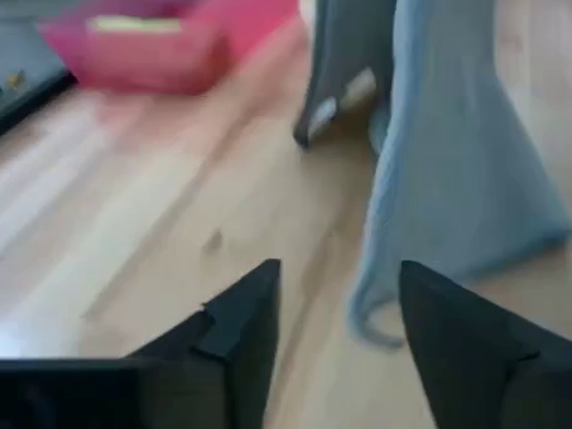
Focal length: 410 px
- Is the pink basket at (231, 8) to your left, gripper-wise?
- yes
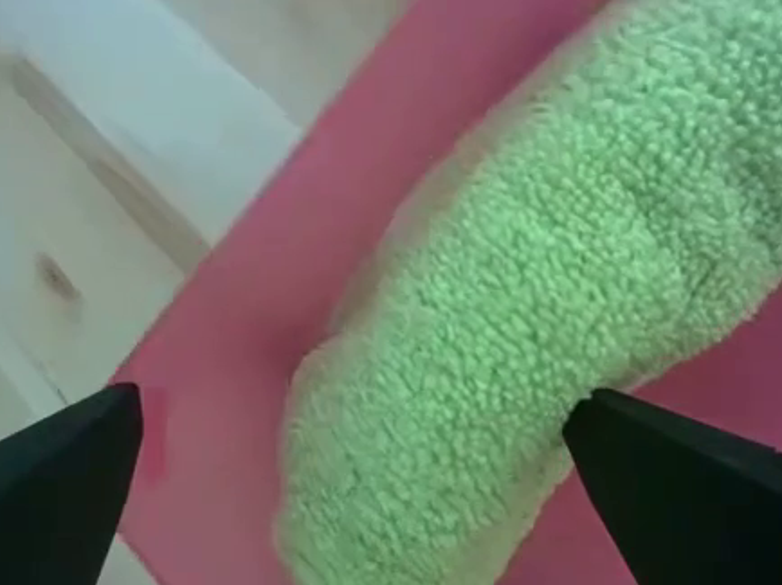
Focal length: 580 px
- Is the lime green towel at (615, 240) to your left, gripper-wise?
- no
